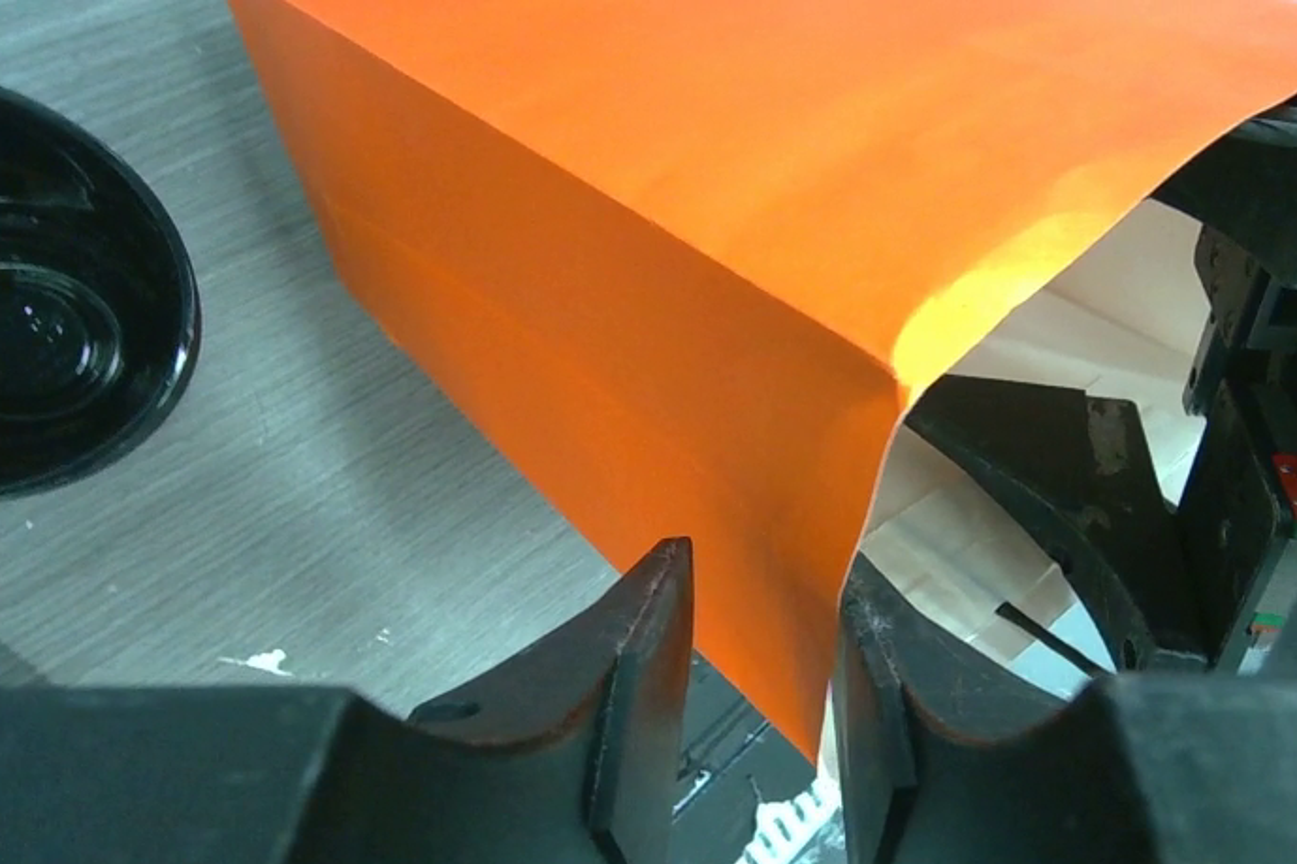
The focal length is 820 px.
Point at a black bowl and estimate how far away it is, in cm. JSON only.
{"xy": [85, 296], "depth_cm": 24.6}
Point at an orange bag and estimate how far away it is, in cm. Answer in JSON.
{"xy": [695, 211], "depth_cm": 12.1}
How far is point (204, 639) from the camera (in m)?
0.281
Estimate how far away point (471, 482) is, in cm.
33.2
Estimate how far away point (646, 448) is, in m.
0.156
